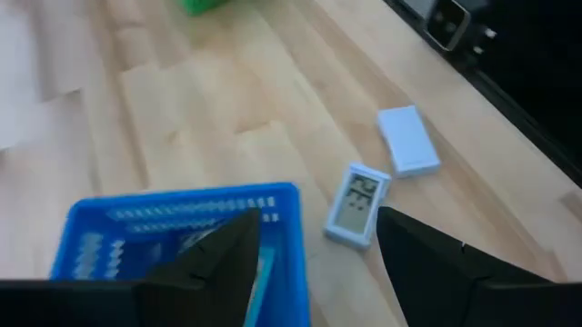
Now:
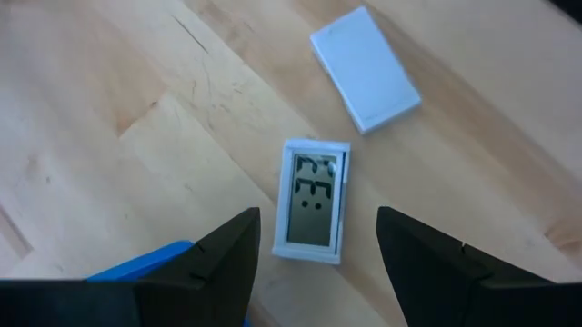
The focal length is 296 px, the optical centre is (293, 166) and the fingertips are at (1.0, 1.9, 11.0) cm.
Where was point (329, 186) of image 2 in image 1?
[370, 198]
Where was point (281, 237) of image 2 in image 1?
[331, 219]
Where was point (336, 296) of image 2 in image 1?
[356, 272]
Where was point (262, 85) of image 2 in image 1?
[338, 132]
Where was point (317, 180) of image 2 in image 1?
[363, 192]
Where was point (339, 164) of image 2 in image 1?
[380, 186]
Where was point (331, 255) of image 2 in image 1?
[364, 239]
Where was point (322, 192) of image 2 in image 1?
[365, 200]
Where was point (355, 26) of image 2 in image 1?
[406, 115]
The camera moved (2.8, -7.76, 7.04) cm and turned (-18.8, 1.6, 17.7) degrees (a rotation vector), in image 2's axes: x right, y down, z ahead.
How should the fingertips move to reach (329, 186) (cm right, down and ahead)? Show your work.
In image 1: (370, 198)
Lens distortion: small
With the camera's turn undone = (370, 198) rotated by (18.8, -1.6, -17.7) degrees = (355, 77)
Parallax in y = 77 - 186 = -109 px
Pixels from centre = 77 - 166 = -89 px
Depth = (focal length · move down - pixels from centre · move ahead) / parallax = (296 · (-7.76) - (-89) · 7.04) / (-109) = (-2296.96 - (-626.56)) / (-109) = -1670.4 / (-109) = 15.3 cm
Right of the camera = (x - centre x) · depth / focal length = (329 - 293) · 15.3 / 296 = 1.9 cm
Down from the camera = (y - centre y) · depth / focal length = (186 - 166) · 15.3 / 296 = 1.0 cm
Offset = (right, down, depth) - fingertips = (1.9, 1.0, 15.3) - (1.0, 1.9, 11.0) = (0.9, -0.9, 4.3) cm
Would the fingertips close on that exact spot? no
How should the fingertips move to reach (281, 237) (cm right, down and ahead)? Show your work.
In image 1: (331, 219)
Lens distortion: small
With the camera's turn undone = (331, 219) rotated by (18.8, -1.6, -17.7) degrees = (322, 110)
Parallax in y = 110 - 237 = -127 px
Pixels from centre = 110 - 166 = -56 px
Depth = (focal length · move down - pixels from centre · move ahead) / parallax = (296 · (-7.76) - (-56) · 7.04) / (-127) = (-2296.96 - (-394.24)) / (-127) = -1902.72 / (-127) = 15.0 cm
Right of the camera = (x - centre x) · depth / focal length = (281 - 293) · 15.0 / 296 = -0.6 cm
Down from the camera = (y - centre y) · depth / focal length = (237 - 166) · 15.0 / 296 = 3.6 cm
Offset = (right, down, depth) - fingertips = (-0.6, 3.6, 15.0) - (1.0, 1.9, 11.0) = (-1.6, 1.7, 4.0) cm
Would the fingertips close on that exact spot? no
